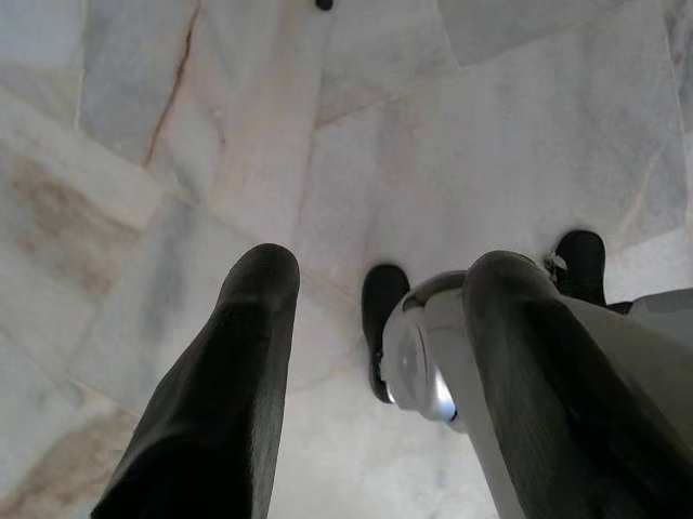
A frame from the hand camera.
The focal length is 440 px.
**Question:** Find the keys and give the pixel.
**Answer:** not in view

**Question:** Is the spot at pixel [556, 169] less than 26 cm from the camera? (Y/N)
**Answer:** N

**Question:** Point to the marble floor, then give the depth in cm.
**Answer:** [140, 129], 60.9 cm

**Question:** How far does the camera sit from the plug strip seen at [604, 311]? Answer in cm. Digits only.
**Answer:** plug strip not visible

